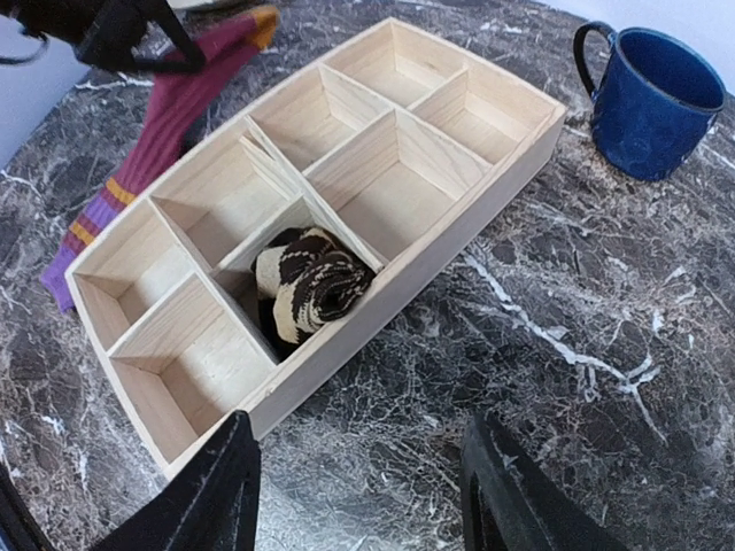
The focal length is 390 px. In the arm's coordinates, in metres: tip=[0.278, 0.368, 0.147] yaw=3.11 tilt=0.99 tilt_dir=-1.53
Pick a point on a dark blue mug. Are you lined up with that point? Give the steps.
Dark blue mug: at (659, 96)
Where the gripper would land, going straight down: (388, 423)
Offset right in the image ≈ 0.173 m
Offset up in the image ≈ 0.162 m
Image right, in the arm's axes = (cos(yaw), sin(yaw)) = (cos(3.11), sin(3.11)) = (-1.000, 0.032)
Image up, in the arm's axes = (-sin(yaw), cos(yaw)) = (-0.032, -1.000)
Move = offset right * image right + offset up * image up = 0.173 * (-1.000, 0.032) + 0.162 * (-0.032, -1.000) = (-0.178, -0.156) m
New position = tip + move = (0.278, 0.368) + (-0.178, -0.156) = (0.100, 0.212) m
Length of the move = sqrt((-0.178)^2 + (-0.156)^2) = 0.237 m
Lined up (within 0.02 m)? 0.237 >= 0.02, so no
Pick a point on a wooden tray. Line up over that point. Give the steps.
Wooden tray: at (396, 144)
Where the gripper would land, going straight down: (388, 423)
Offset right in the image ≈ 0.010 m
Offset up in the image ≈ 0.175 m
Image right, in the arm's axes = (cos(yaw), sin(yaw)) = (cos(3.11), sin(3.11)) = (-1.000, 0.032)
Image up, in the arm's axes = (-sin(yaw), cos(yaw)) = (-0.032, -1.000)
Move = offset right * image right + offset up * image up = 0.010 * (-1.000, 0.032) + 0.175 * (-0.032, -1.000) = (-0.016, -0.175) m
New position = tip + move = (0.278, 0.368) + (-0.016, -0.175) = (0.262, 0.193) m
Length of the move = sqrt((-0.016)^2 + (-0.175)^2) = 0.176 m
Already lined up (within 0.02 m)? 0.176 >= 0.02, so no
